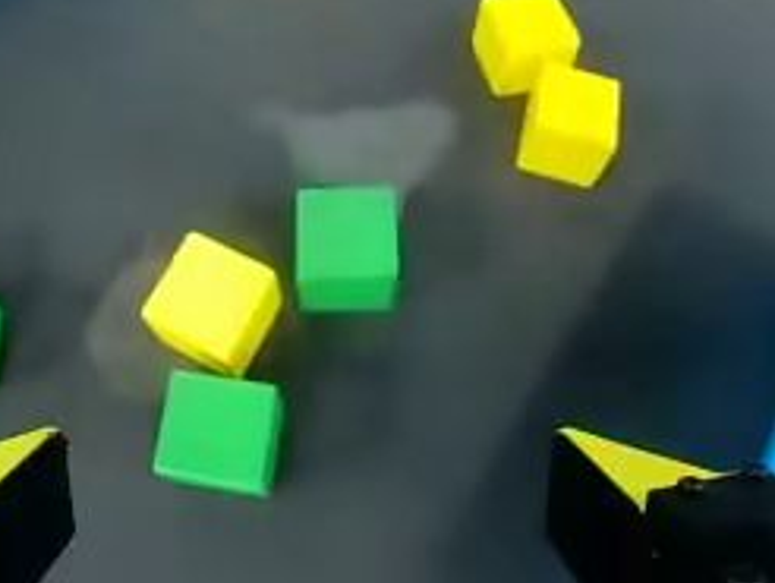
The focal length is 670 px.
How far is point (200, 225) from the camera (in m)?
0.229
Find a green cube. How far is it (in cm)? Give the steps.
Location: (351, 228)
Edge pixels: (348, 187), (348, 310)
Apparent size = 310 - 187 = 123 px
Actual size ≈ 3.7 cm
Distance from the camera = focal length * actual size / apparent size = 670 * 3.7 / 123 = 20.2 cm
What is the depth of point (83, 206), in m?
0.233
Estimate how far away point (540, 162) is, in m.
0.233
